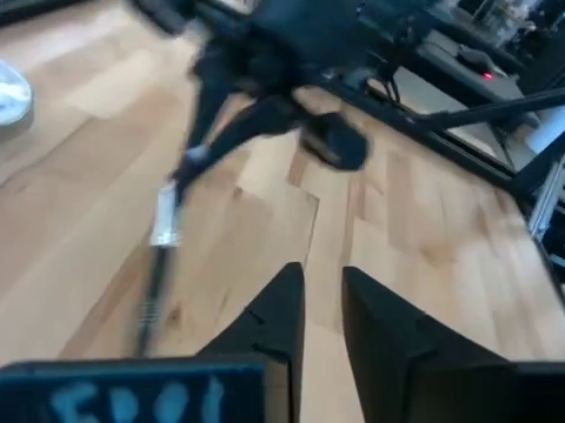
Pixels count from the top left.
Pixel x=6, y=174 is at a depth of 11 in.
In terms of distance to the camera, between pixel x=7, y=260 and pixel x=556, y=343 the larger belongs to pixel x=556, y=343.
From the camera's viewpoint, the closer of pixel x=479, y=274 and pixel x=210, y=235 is pixel x=210, y=235.
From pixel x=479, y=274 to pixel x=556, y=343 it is 4 in.
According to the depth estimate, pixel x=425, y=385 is 2 in from the camera.
